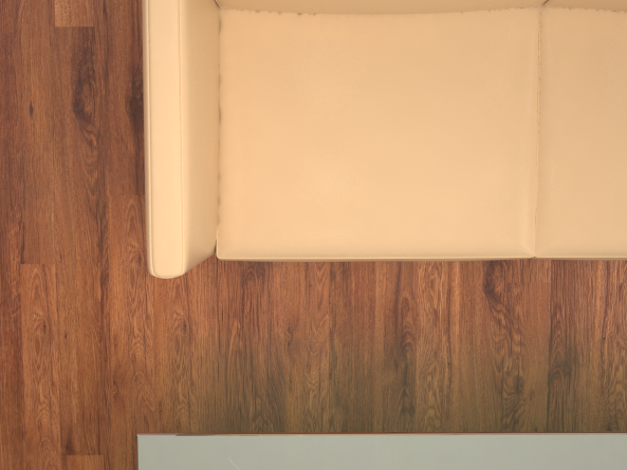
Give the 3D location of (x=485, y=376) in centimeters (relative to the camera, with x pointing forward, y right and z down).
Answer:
(270, 49, 41)

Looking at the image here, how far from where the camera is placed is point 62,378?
8.57 feet

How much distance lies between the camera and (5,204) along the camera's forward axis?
2569mm

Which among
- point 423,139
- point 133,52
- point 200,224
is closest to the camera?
point 200,224

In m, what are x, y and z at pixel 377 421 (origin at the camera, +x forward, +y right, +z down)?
(2.69, 0.18, 0.54)

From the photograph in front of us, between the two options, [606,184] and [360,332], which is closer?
[606,184]

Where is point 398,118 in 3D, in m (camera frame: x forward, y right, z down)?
(2.21, 0.20, -0.27)

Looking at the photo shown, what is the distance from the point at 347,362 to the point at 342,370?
0.03m

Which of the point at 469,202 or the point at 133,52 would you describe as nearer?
the point at 469,202

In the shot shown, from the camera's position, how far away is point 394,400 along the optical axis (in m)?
2.69

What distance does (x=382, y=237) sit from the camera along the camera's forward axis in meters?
2.22

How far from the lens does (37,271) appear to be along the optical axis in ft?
8.49

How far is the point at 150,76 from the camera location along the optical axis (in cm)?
180

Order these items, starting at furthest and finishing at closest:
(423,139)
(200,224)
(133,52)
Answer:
1. (133,52)
2. (423,139)
3. (200,224)

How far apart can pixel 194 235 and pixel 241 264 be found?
0.75m

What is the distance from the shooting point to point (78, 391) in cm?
262

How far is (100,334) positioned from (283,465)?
778 mm

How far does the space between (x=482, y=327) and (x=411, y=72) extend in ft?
2.75

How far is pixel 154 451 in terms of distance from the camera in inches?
81.9

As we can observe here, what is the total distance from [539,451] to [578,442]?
3.6 inches

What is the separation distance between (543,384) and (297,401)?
2.32ft

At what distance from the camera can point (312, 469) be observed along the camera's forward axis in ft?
6.92

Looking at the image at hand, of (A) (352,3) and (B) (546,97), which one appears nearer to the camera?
(A) (352,3)
